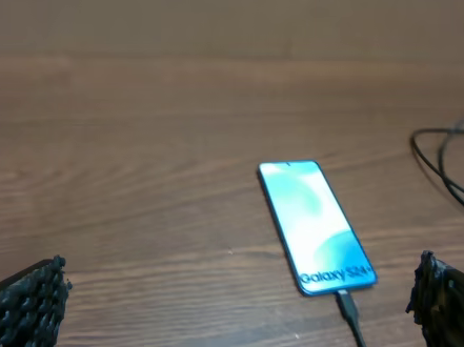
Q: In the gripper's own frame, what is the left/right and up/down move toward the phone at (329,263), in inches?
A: It's 3.6 in right and 5.9 in down in the gripper's frame.
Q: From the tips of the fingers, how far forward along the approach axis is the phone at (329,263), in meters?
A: That'd be 0.167 m.
